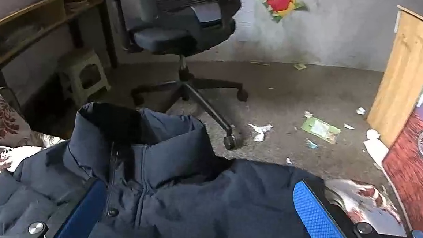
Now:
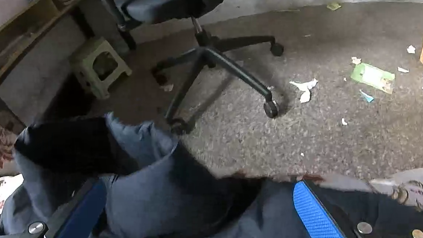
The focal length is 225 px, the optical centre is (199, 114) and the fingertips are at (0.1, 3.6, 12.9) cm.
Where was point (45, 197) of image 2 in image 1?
[93, 151]
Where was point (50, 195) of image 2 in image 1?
[97, 151]
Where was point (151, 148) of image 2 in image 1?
[188, 125]
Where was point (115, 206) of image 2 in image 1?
[146, 162]
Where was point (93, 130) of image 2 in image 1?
[131, 114]
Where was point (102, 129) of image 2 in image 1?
[139, 117]
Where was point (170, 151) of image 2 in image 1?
[199, 127]
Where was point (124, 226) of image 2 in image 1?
[151, 174]
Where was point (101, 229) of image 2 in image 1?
[129, 178]
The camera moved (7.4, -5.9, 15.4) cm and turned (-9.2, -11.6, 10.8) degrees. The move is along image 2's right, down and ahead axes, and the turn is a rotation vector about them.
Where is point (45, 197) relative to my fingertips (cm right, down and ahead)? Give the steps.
Match in image 1: (93, 151)
Lens distortion: too large to triangulate
Estimated depth ~ 18.7 cm
Right of the camera ~ -16.6 cm
Down from the camera ~ 8.9 cm
Offset = (right, down, depth) - fingertips = (-16.6, 8.9, 18.7) - (0.1, 3.6, 12.9) = (-16.7, 5.3, 5.8) cm
Between the fingers? no
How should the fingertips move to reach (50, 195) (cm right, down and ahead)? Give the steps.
Match in image 1: (97, 151)
Lens distortion: too large to triangulate
Estimated depth ~ 18.4 cm
Right of the camera ~ -15.5 cm
Down from the camera ~ 8.4 cm
Offset = (right, down, depth) - fingertips = (-15.5, 8.4, 18.4) - (0.1, 3.6, 12.9) = (-15.6, 4.8, 5.5) cm
Between the fingers? no
